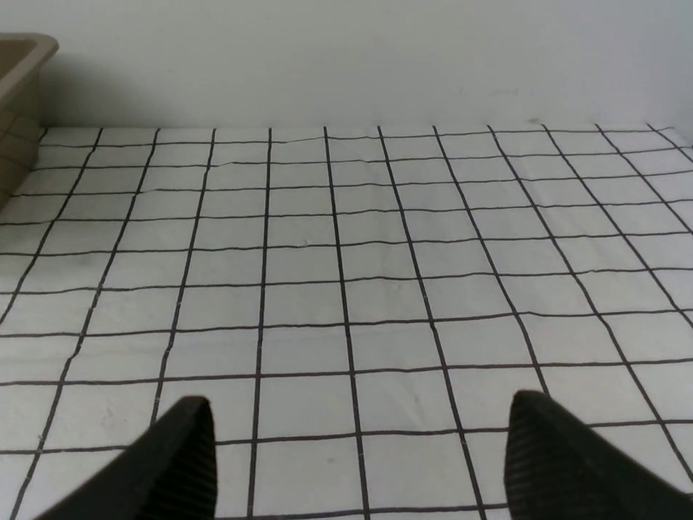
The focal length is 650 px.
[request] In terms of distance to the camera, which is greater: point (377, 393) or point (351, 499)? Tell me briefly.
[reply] Point (377, 393) sits farther back.
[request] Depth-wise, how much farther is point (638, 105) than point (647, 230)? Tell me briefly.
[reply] Depth difference is 13.6 centimeters.
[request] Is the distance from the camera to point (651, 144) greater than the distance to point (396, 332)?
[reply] Yes
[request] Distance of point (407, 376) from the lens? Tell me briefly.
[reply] Estimated at 33.3 centimeters.
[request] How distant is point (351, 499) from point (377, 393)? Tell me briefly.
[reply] approx 6.1 centimeters
